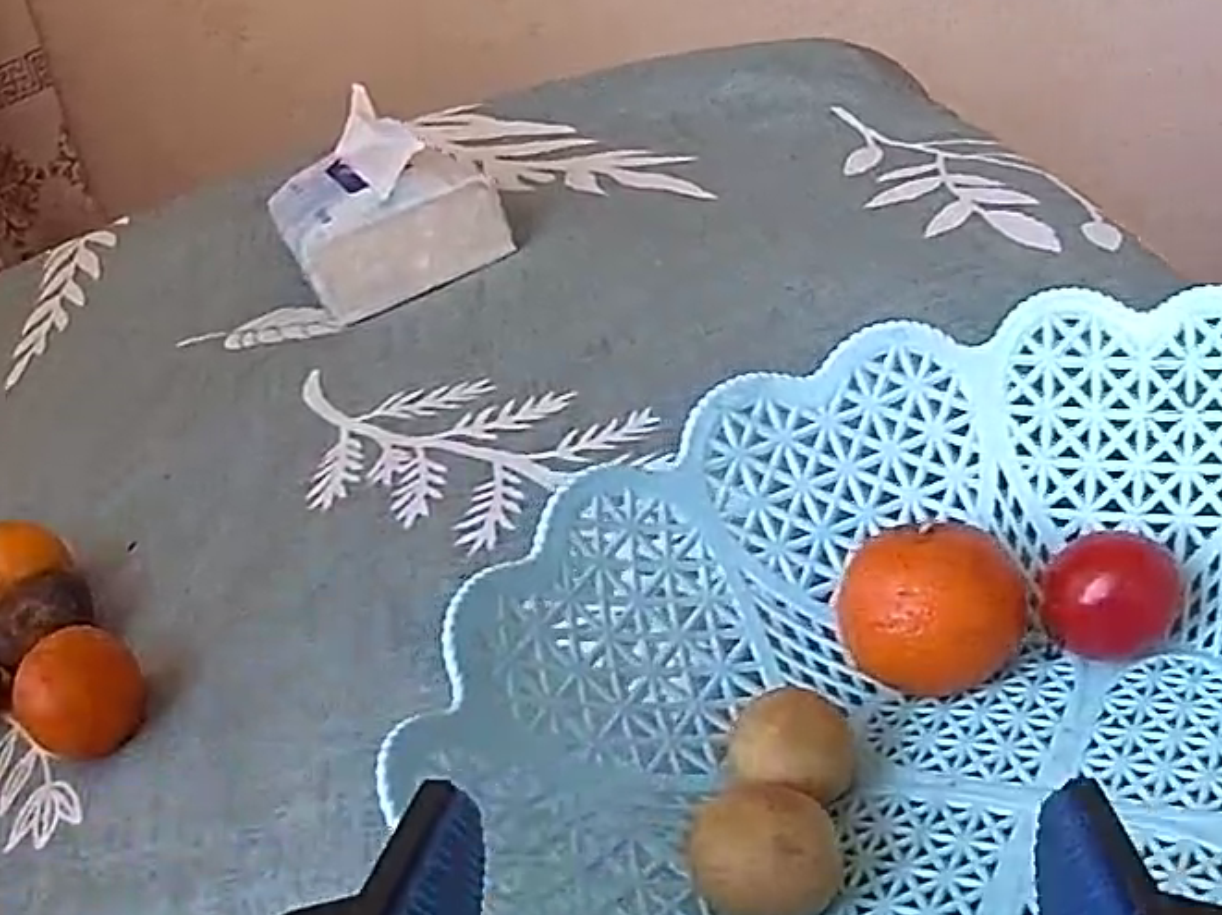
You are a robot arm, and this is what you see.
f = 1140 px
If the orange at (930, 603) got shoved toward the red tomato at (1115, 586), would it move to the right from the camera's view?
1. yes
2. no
1
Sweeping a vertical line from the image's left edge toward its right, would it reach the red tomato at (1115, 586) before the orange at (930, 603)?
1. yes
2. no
2
